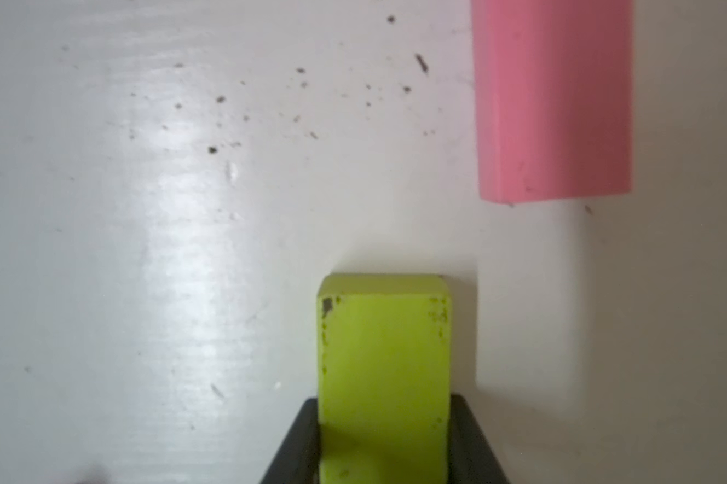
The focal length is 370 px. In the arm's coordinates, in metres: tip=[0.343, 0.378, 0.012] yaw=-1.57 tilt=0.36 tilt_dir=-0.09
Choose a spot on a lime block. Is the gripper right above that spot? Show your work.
Lime block: pixel (384, 346)
Where the gripper would land: (375, 424)
Offset right in the picture ≈ 0.001 m
Offset up in the picture ≈ 0.025 m
Picture right, in the arm's axes = (cos(yaw), sin(yaw)) = (cos(-1.57), sin(-1.57)) = (0.001, -1.000)
Picture up, in the arm's axes = (-sin(yaw), cos(yaw)) = (1.000, 0.001)
Move = offset right · picture right + offset up · picture up = 0.001 · (0.001, -1.000) + 0.025 · (1.000, 0.001) = (0.025, -0.001) m
Target = tip + move = (0.343, 0.378) + (0.025, -0.001) = (0.368, 0.377) m
Distance to move = √(0.025² + (-0.001)²) = 0.025 m
Lined up (within 0.02 m)? 0.025 ≥ 0.02, so no
